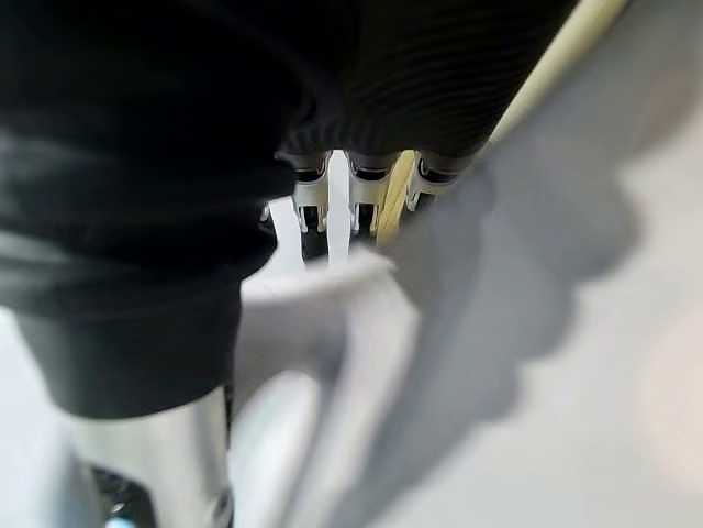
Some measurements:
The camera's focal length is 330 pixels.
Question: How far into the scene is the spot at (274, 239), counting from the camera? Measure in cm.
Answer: Roughly 6 cm from the viewpoint.

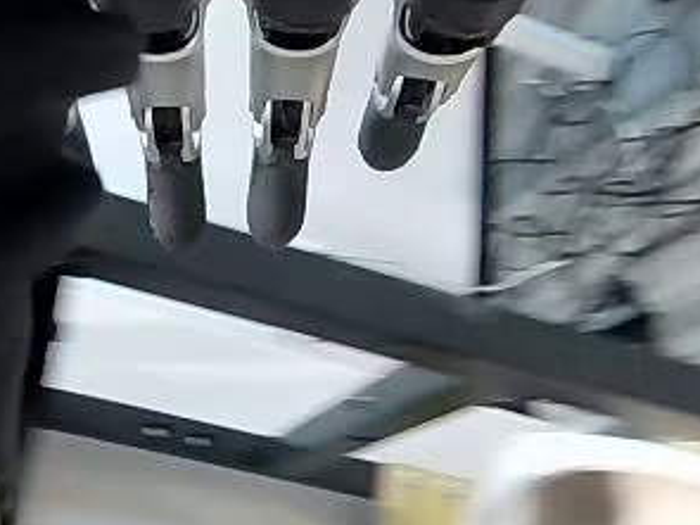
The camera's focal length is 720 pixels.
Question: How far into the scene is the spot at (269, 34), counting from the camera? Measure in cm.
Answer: Roughly 11 cm from the viewpoint.

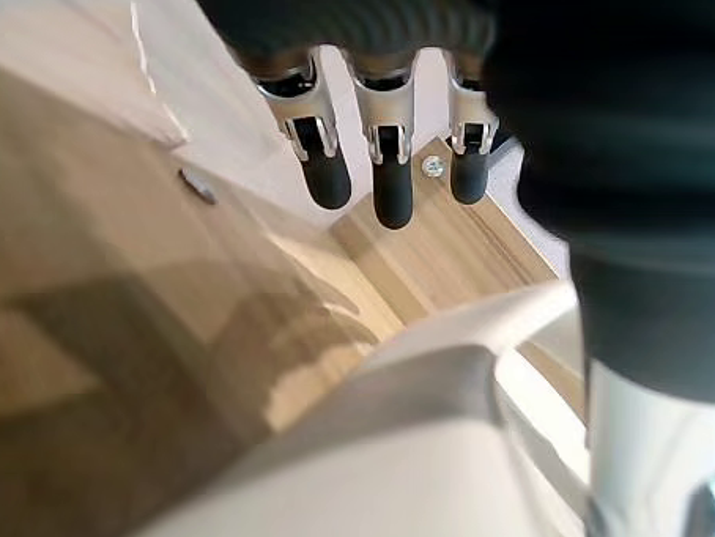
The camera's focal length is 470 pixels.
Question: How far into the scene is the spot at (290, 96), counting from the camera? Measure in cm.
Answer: Roughly 13 cm from the viewpoint.

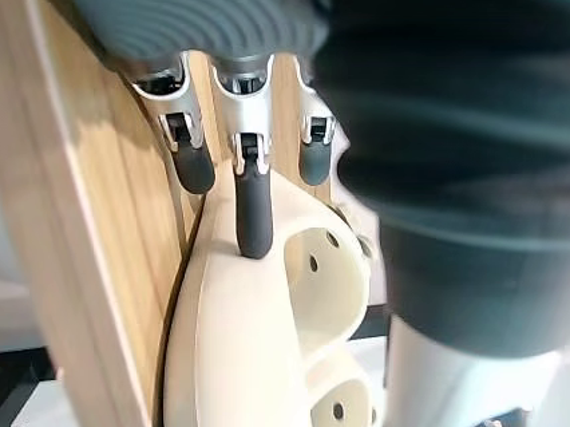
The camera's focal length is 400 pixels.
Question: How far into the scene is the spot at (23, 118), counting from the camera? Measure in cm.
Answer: Roughly 6 cm from the viewpoint.

